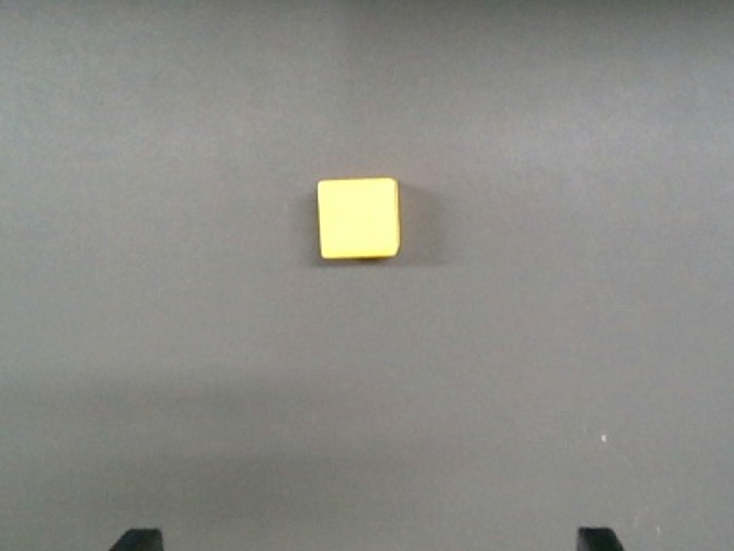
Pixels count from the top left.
What depth would a depth sensor at the camera report for the spot at [565, 175], in centimeters? Number only.
50.2
need distance the spot at [674, 137] to the spot at [722, 126]
In centimeters, please. Number only.
3.4
Need depth of the spot at [673, 215] from the camera. In centimeters, please. Number only.
49.7
